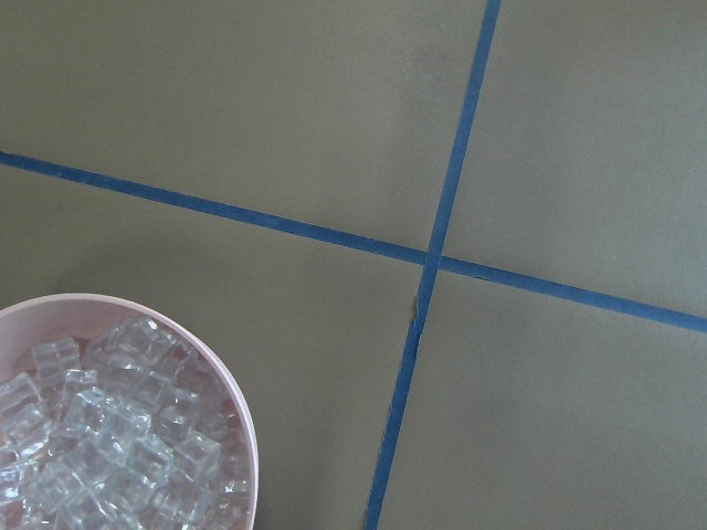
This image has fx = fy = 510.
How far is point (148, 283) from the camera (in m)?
0.378
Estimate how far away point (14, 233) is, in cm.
38.7
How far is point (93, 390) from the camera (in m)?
0.317
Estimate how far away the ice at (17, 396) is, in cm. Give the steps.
Actual size ≈ 2.0 cm
Edge pixels: (11, 379), (21, 407)
Size in pixels = √((21 - 11)² + (407 - 379)²) = 30 px
Depth = focal length · actual size / size in pixels = 510 · 2.0 / 30 = 34.0 cm
